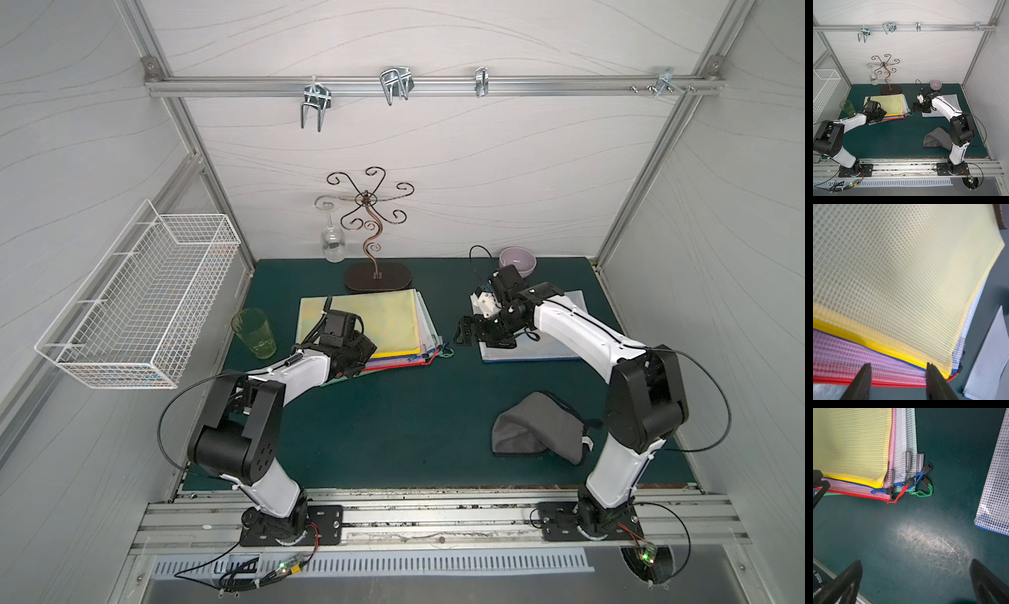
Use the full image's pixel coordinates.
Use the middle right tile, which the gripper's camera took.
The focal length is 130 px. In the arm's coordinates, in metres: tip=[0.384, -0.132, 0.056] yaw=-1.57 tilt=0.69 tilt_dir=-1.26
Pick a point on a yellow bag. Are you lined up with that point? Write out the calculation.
Yellow bag: at (876, 265)
Spot straight below the gripper: (877, 348)
Error right in the picture: about 0.003 m
Error up in the picture: about 0.070 m
Picture right, in the arm's axes = (cos(yaw), sin(yaw)) = (cos(-1.57), sin(-1.57)) = (0.001, -1.000)
Picture up, in the arm's axes = (-sin(yaw), cos(yaw)) = (1.000, 0.001)
Move = error right * picture right + error up * picture up = 0.003 * (0.001, -1.000) + 0.070 * (1.000, 0.001) = (0.070, -0.003) m
Target = tip + move = (0.384, -0.132) + (0.070, -0.003) = (0.454, -0.135) m
Length of the move = sqrt(0.070^2 + (-0.003)^2) = 0.070 m
Lined up (within 0.02 m)? 0.070 >= 0.02, so no
